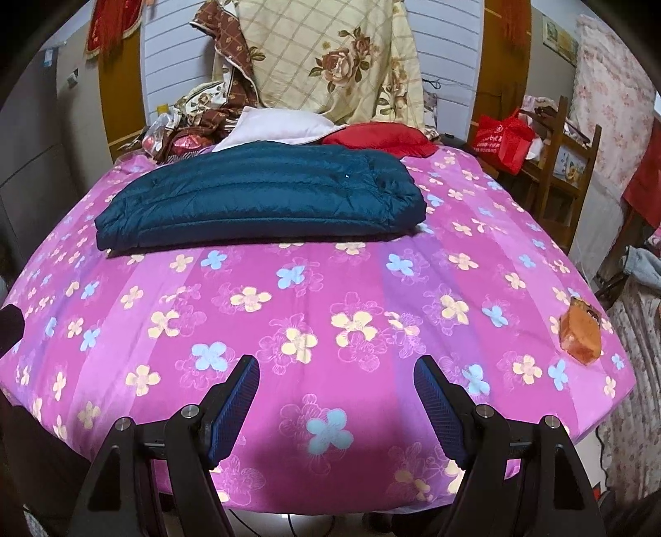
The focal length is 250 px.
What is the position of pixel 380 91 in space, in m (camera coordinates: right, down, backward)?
(0.208, -0.878, -0.840)

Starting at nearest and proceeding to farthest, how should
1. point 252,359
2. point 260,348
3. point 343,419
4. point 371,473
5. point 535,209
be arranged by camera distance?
1. point 252,359
2. point 371,473
3. point 343,419
4. point 260,348
5. point 535,209

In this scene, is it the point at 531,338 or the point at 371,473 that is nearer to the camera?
the point at 371,473

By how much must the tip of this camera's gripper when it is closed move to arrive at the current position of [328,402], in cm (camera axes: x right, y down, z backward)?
(-0.5, 5.6, -7.2)

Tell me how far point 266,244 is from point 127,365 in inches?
9.60

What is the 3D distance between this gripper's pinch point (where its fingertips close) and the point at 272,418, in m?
0.103

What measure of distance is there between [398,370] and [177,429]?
19.8cm

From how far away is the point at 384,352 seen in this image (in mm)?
237

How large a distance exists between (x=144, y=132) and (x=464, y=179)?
4.339 ft

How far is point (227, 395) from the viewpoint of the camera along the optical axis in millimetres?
83

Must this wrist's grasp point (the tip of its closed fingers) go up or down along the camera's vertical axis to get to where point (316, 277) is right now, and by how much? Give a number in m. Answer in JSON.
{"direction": "up", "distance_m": 0.055}

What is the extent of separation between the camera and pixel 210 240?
353mm

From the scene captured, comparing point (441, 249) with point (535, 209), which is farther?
point (535, 209)

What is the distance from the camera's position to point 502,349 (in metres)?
0.235

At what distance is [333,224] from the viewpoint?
1.085ft

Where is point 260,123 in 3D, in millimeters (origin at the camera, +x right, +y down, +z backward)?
(-248, -584, -710)

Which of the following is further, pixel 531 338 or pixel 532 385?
pixel 531 338

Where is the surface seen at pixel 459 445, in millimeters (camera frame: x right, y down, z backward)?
(40, 48, -63)

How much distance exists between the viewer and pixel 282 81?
0.804m

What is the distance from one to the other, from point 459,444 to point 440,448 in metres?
0.145

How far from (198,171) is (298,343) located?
1.100ft

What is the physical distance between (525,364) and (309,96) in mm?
1175

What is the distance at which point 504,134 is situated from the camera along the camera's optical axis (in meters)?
0.823

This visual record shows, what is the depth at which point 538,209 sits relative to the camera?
843 millimetres

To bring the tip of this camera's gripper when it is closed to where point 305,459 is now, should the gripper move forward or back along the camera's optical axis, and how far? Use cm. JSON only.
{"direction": "forward", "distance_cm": 3.7}

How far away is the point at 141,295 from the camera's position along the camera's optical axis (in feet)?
0.890

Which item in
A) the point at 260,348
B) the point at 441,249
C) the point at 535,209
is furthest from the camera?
the point at 535,209
